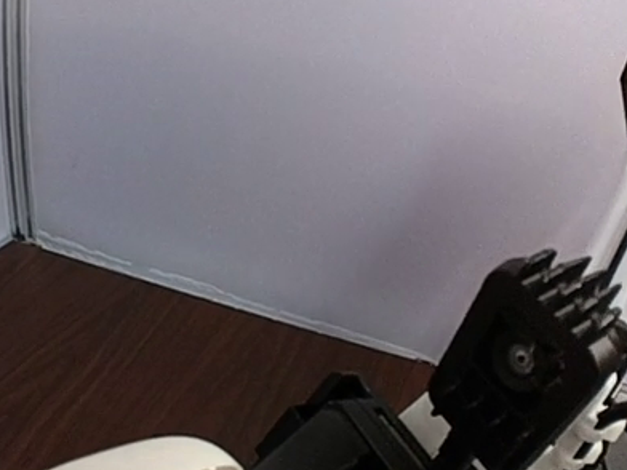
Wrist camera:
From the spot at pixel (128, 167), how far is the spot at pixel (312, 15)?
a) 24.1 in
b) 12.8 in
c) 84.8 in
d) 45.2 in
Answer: b
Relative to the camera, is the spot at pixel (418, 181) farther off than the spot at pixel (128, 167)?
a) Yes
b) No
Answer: b
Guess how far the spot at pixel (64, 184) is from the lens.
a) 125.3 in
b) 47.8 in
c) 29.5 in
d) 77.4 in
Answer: c
